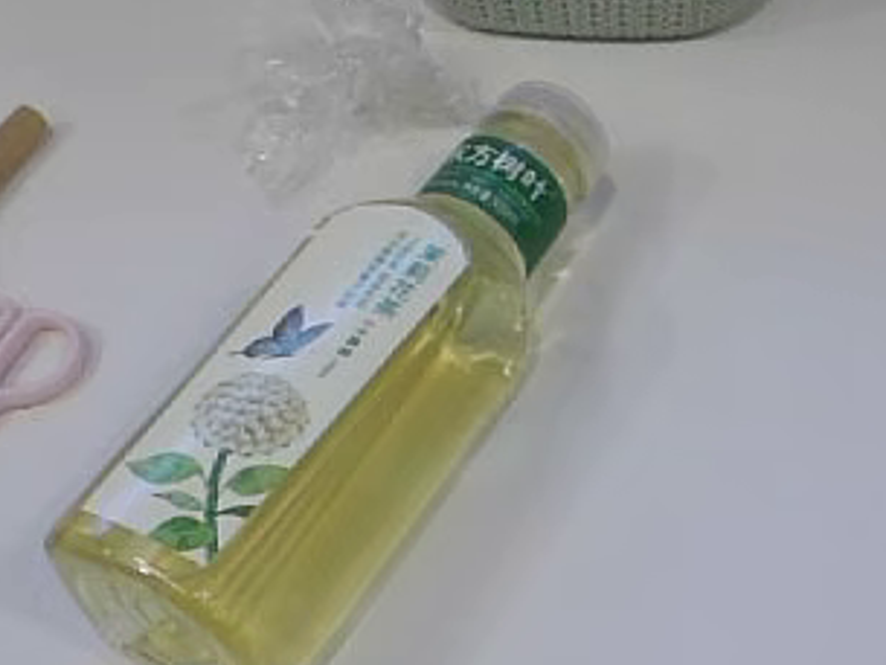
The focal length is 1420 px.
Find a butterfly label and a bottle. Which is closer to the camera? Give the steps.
Butterfly label: at (379, 265), depth ≈ 37.3 cm
Bottle: at (225, 550), depth ≈ 32.2 cm
Compare the depths: 32.2 < 37.3
Closer to the camera: bottle
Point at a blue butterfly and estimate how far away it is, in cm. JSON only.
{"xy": [289, 338], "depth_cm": 35.9}
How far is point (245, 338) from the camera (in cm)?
36.1
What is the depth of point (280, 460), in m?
0.337
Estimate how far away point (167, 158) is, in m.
0.492
